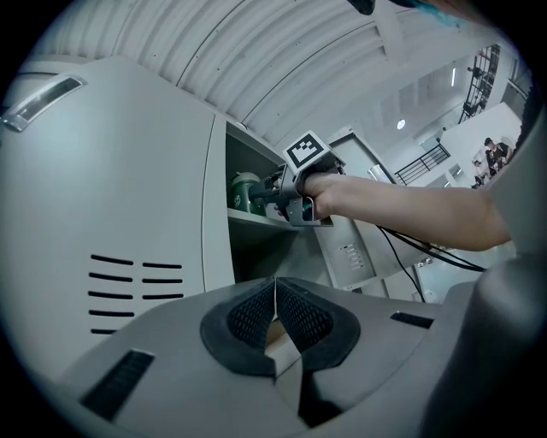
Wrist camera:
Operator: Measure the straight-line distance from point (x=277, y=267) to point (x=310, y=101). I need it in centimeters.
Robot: 160.1 centimetres
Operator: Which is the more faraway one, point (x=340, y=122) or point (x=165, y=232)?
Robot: point (x=340, y=122)
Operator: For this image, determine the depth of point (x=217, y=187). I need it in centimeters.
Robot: 15.6 centimetres
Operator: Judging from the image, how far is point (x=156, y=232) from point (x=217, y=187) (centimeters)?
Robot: 9.2 centimetres
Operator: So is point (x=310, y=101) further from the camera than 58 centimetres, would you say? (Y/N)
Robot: Y
